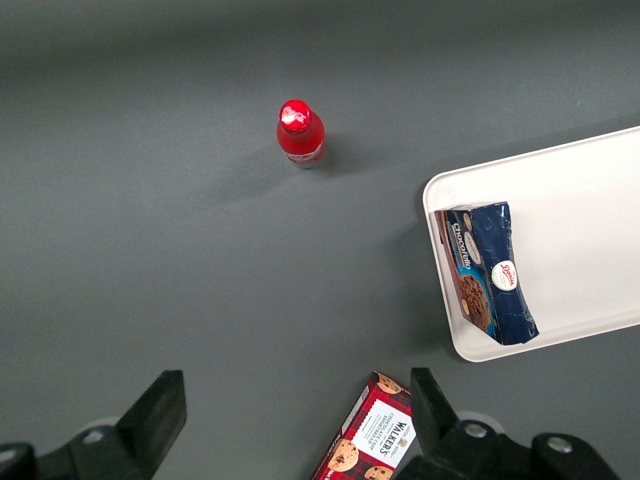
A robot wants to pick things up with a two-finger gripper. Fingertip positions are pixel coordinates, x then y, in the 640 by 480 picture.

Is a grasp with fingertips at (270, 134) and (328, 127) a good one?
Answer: Yes

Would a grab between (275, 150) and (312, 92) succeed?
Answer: Yes

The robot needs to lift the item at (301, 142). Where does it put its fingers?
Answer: [[274, 138], [326, 123]]

